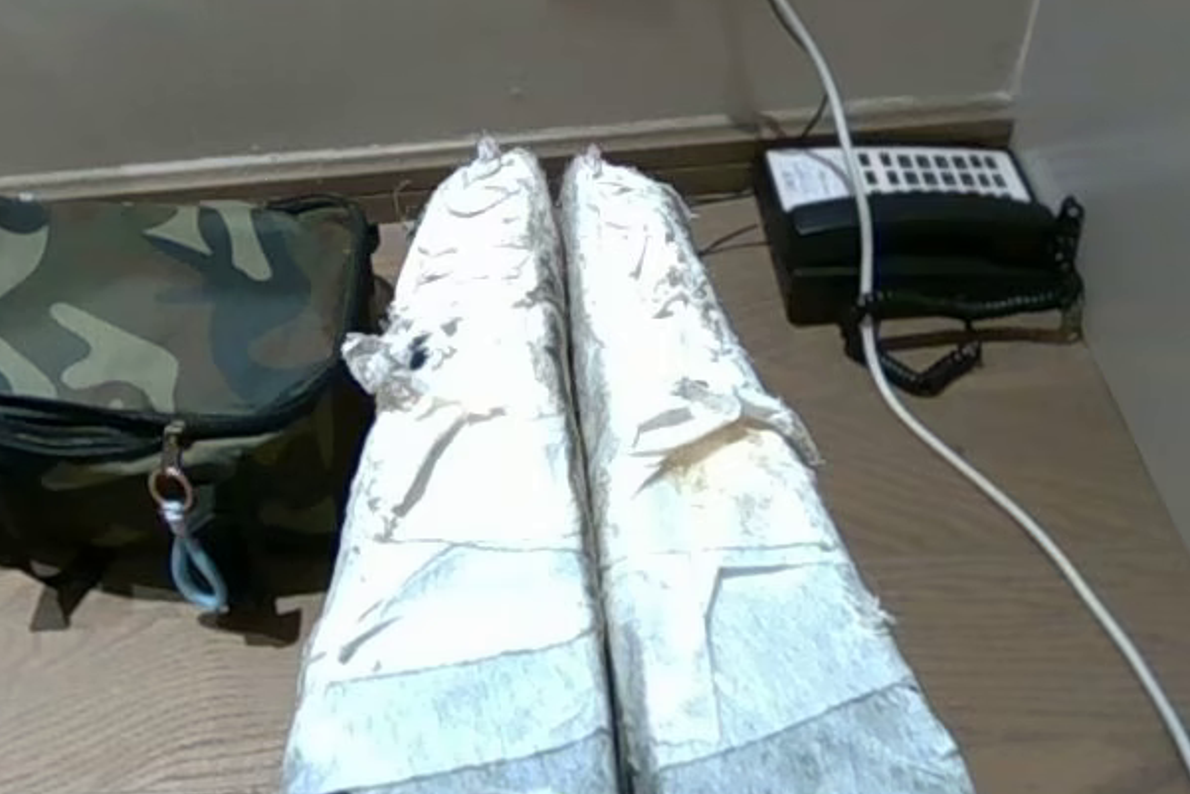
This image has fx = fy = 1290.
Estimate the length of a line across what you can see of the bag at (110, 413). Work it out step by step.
Physical size ≈ 26.2 cm
Edges: (110, 582), (112, 202)
Size in the image = √((112 − 110)² + (582 − 202)²) = 380 px
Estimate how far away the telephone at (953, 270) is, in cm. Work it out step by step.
Physical size ≈ 21.7 cm
Edges: (775, 270), (1076, 270)
Size in the image = 1076 − 775 = 301 px
Depth = focal length × physical size ÷ size in the image = 1290 × 21.7 ÷ 301 = 93.0 cm
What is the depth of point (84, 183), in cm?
108.8
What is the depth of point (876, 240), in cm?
94.4
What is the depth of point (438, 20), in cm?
98.5
